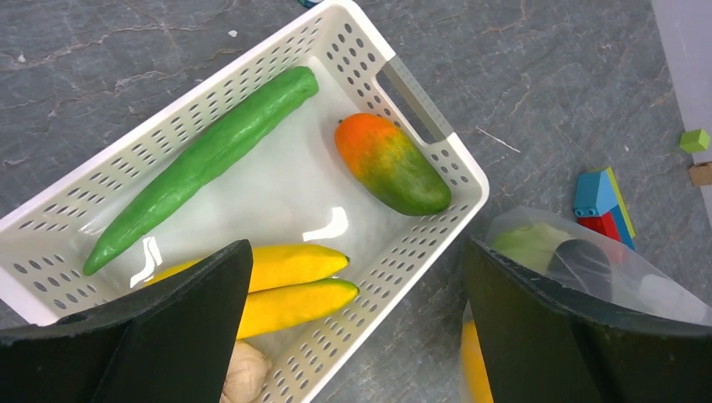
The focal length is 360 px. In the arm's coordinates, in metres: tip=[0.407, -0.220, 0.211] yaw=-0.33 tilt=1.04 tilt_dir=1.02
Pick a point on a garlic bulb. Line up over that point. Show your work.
Garlic bulb: pixel (248, 368)
Going straight down, the gripper lands at: (292, 247)
Error right in the picture ~ -0.032 m
Error up in the picture ~ -0.090 m
Picture right, in the arm's axes = (cos(yaw), sin(yaw)) = (cos(-0.33), sin(-0.33)) = (0.946, -0.324)
Picture up, in the arm's axes = (-sin(yaw), cos(yaw)) = (0.324, 0.946)
Move = error right * picture right + error up * picture up = -0.032 * (0.946, -0.324) + (-0.090) * (0.324, 0.946) = (-0.059, -0.075) m
Goal = tip + move = (0.407, -0.220) + (-0.059, -0.075) = (0.348, -0.295) m
Distance to move = sqrt((-0.059)**2 + (-0.075)**2) = 0.095 m
Lined up before the move (within 0.02 m)? 0.095 >= 0.02, so no
